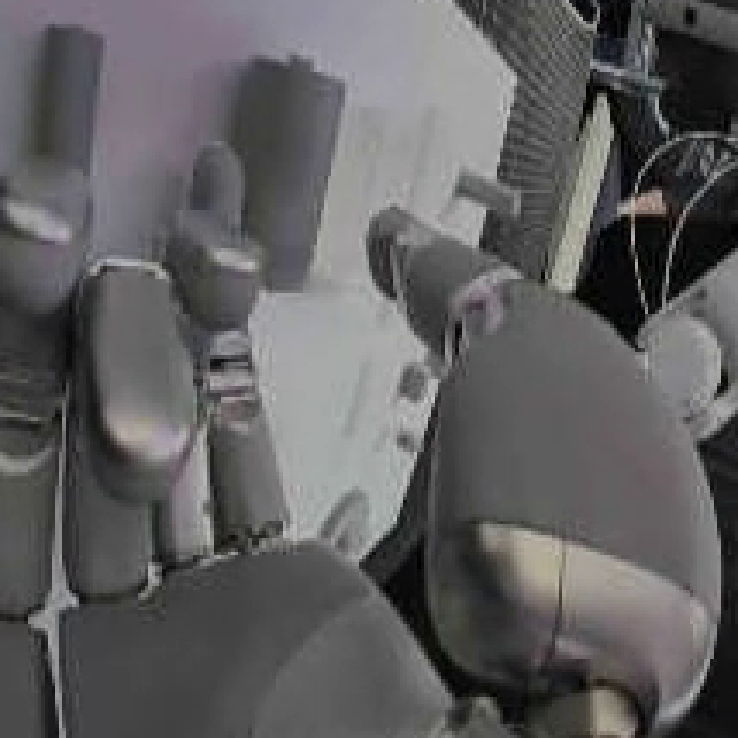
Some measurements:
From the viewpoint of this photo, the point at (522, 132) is 42.1 cm away.
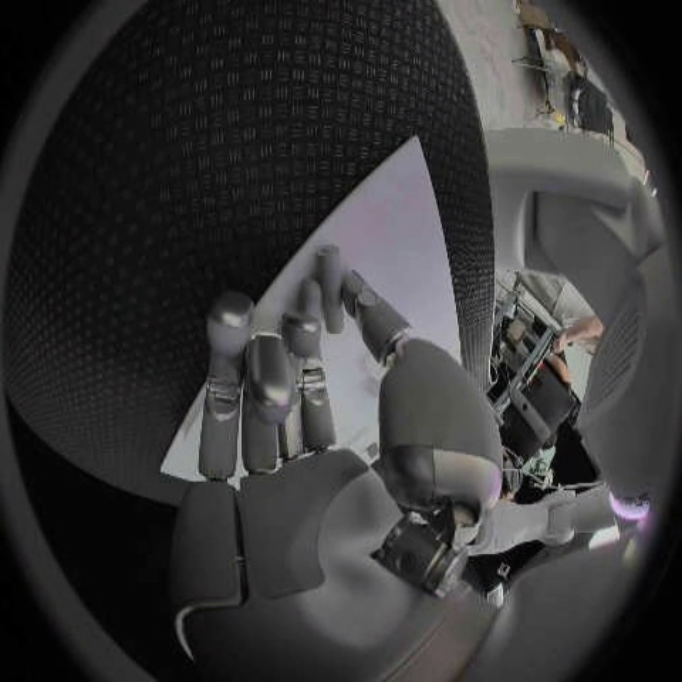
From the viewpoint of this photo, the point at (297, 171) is 9.1 cm away.
